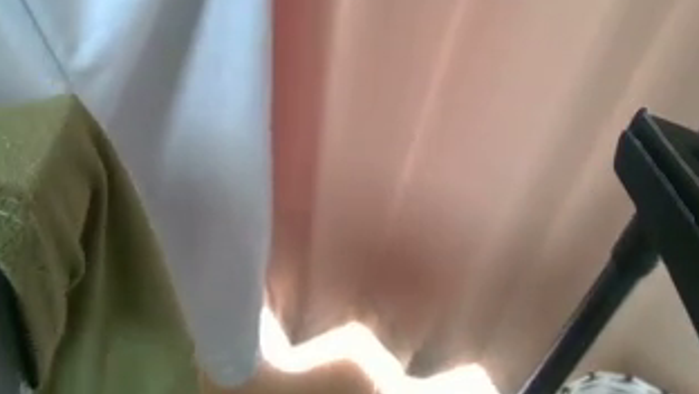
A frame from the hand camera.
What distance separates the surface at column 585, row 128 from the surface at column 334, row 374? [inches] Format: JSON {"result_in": 21.7}
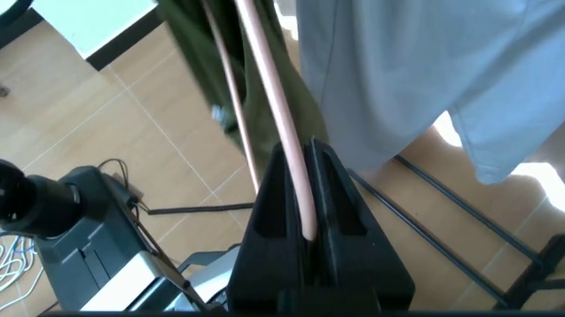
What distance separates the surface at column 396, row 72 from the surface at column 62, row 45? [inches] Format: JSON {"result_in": 82.5}
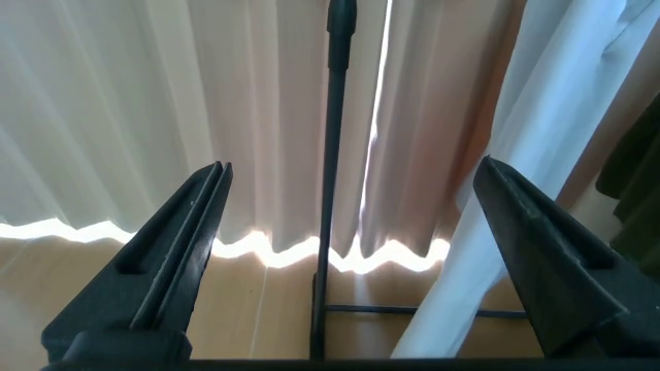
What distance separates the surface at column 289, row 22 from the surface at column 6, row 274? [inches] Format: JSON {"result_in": 47.9}
